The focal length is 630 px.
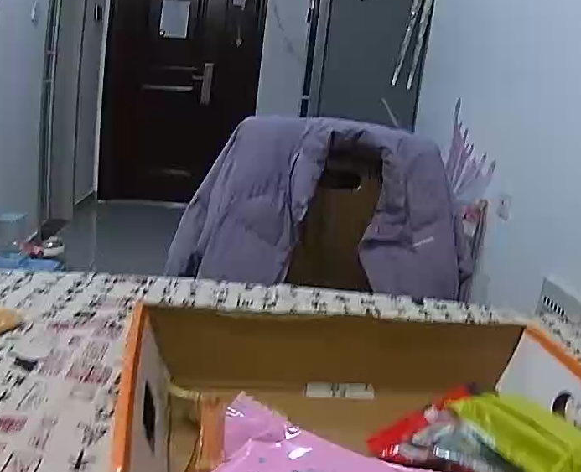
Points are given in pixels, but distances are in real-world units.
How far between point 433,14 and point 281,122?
2.029 metres

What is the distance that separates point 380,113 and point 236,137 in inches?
78.40

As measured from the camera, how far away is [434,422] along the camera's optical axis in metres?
0.415

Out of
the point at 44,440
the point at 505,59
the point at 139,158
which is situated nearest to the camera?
the point at 44,440

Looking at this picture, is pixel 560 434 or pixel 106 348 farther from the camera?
pixel 106 348

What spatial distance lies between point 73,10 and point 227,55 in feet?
4.309

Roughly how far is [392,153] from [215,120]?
12.114 feet

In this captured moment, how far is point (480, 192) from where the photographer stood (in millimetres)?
2232

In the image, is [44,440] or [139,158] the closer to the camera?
[44,440]

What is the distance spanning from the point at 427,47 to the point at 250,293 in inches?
105.60

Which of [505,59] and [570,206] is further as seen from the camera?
[505,59]

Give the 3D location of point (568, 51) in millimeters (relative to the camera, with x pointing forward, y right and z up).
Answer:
(1671, 800, 577)

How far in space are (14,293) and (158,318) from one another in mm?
284

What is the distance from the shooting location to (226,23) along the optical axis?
464.0cm

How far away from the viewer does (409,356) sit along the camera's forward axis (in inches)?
19.83

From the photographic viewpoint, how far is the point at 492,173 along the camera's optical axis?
2.161 m

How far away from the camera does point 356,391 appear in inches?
19.73

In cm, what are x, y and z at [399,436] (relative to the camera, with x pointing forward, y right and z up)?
(41.0, 7.6, -13.5)

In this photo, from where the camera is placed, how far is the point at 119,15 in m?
4.526

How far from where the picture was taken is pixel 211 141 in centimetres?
482.1

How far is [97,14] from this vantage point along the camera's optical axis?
426.8cm

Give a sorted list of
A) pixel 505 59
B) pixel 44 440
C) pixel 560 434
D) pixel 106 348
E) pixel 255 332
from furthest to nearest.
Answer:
pixel 505 59, pixel 106 348, pixel 255 332, pixel 44 440, pixel 560 434

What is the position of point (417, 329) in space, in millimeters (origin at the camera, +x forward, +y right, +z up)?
(499, 103, -74)
